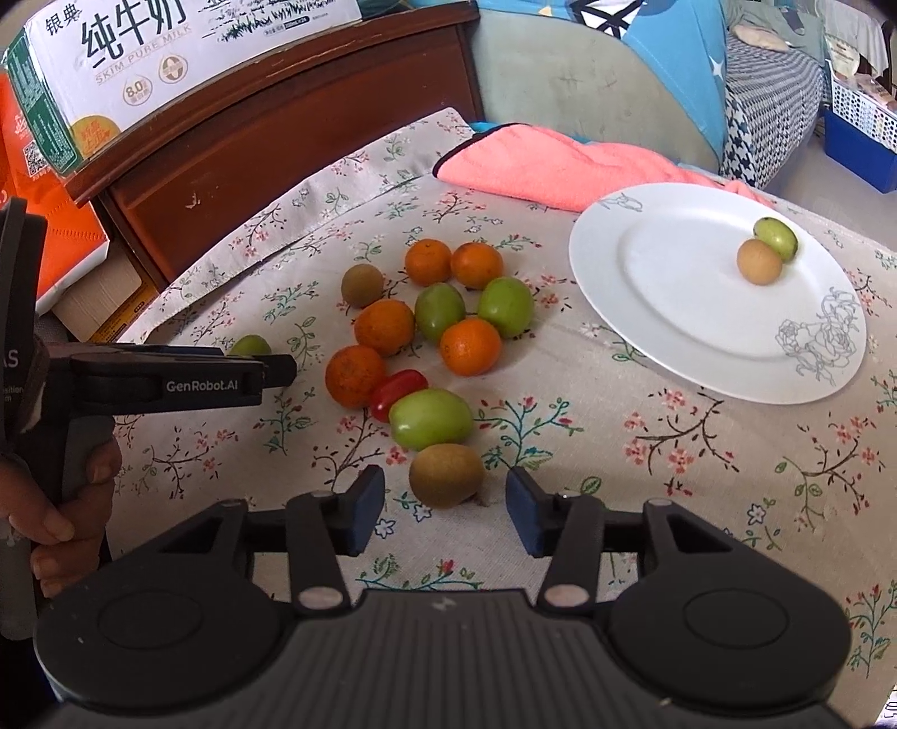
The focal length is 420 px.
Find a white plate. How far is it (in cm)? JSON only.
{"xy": [652, 252], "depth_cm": 23.5}
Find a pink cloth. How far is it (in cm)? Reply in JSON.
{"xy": [518, 160], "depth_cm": 31.8}
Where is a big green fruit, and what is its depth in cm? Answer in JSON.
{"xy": [505, 302], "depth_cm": 20.9}
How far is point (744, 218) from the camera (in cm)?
23.5
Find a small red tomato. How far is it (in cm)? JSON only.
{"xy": [403, 383], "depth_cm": 19.7}
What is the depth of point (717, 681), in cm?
3.3
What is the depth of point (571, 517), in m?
0.083
